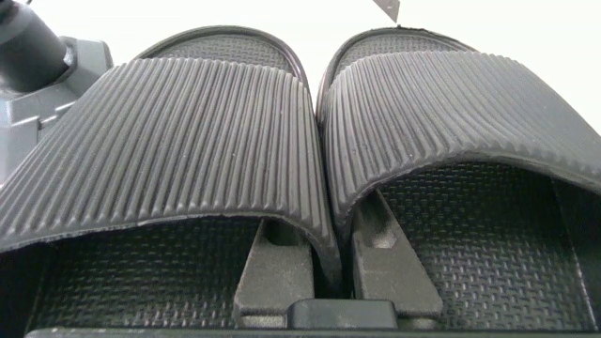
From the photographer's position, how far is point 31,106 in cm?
32.2

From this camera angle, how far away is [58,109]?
32.4cm

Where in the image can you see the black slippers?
[310, 141]

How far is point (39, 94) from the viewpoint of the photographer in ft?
1.076

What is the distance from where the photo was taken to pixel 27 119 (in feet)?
1.042

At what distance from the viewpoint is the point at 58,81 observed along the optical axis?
1.095 ft
